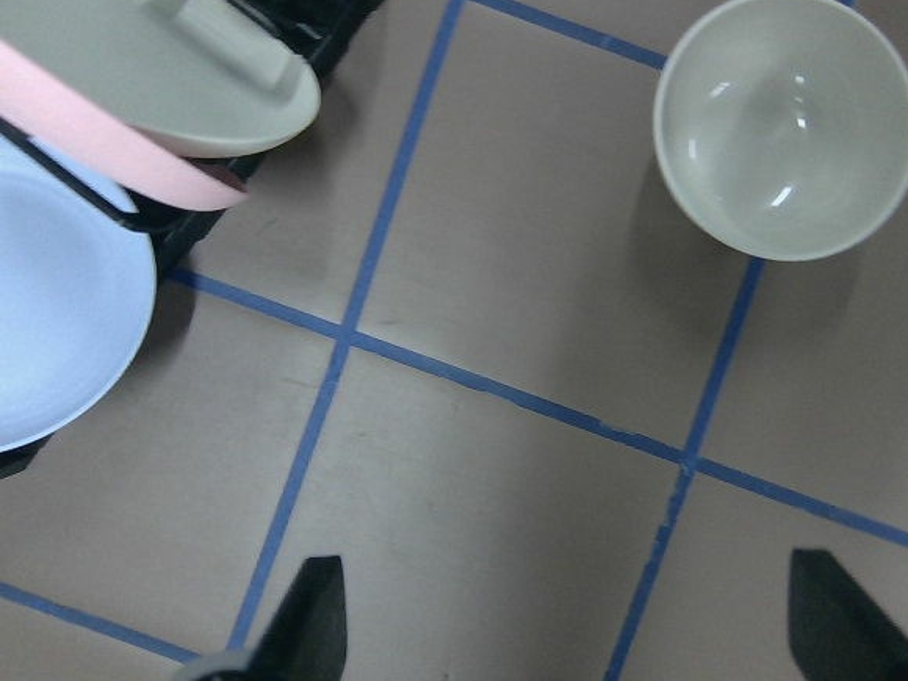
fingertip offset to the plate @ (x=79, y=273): 28 centimeters to the left, then 5 centimeters up, then 30 centimeters forward
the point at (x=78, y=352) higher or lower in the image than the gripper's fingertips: higher
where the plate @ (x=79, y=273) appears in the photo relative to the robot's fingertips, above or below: above
